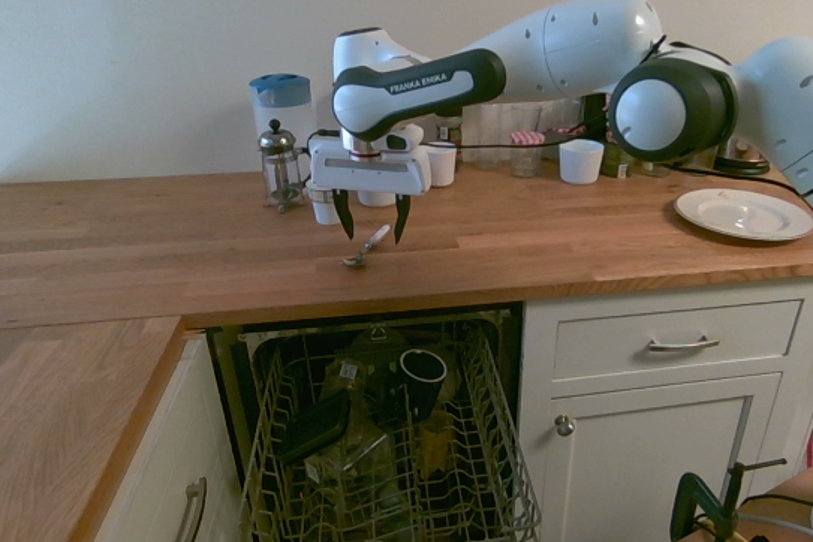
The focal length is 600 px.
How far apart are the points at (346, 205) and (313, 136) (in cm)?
12.6
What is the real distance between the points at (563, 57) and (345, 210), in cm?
49.7
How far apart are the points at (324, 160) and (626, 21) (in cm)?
54.0
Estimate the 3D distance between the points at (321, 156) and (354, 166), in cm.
5.8
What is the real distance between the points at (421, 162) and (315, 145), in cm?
18.0
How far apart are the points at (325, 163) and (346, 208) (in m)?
0.086
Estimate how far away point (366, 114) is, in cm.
77.4
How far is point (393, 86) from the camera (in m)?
0.746
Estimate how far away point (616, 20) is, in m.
0.628
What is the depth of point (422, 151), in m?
0.955
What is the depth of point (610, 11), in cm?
63.3
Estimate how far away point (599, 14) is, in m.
0.638
